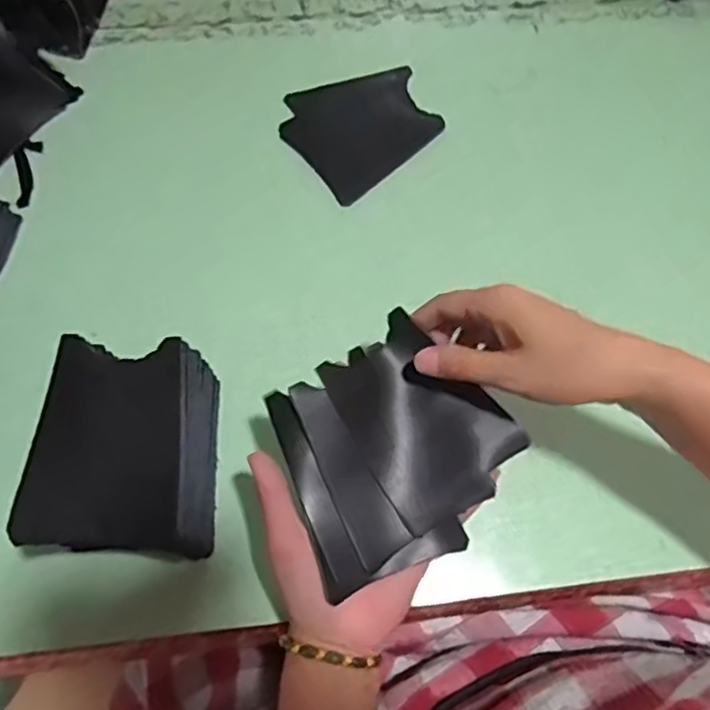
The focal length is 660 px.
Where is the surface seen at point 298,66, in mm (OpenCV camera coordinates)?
(-51, -258, 591)

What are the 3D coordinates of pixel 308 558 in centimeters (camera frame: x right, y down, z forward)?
(-2.8, 12.0, 38.9)

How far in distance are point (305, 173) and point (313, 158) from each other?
0.016 m

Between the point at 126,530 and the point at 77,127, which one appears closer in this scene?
the point at 126,530

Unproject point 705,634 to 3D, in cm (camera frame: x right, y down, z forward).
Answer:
(22.6, 18.0, 42.4)

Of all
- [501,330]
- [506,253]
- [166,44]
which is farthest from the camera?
[166,44]

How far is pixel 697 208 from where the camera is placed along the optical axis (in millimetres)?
555

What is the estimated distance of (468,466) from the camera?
403 millimetres

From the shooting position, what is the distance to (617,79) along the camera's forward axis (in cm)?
59.5

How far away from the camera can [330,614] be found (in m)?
0.389

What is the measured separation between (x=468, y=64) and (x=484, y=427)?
36.7 cm

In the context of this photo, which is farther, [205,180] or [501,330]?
[205,180]

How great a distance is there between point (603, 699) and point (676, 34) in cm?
59.1

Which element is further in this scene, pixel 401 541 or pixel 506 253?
pixel 506 253

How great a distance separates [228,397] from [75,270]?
0.539 feet

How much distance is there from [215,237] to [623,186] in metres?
0.343

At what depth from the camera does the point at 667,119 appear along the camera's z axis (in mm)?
582

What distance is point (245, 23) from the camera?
61.1 centimetres

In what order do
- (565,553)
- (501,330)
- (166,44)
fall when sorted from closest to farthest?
1. (501,330)
2. (565,553)
3. (166,44)

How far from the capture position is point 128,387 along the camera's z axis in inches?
15.48

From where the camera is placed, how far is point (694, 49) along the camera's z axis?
61.8 centimetres

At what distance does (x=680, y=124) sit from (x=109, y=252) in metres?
0.502

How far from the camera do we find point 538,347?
359mm
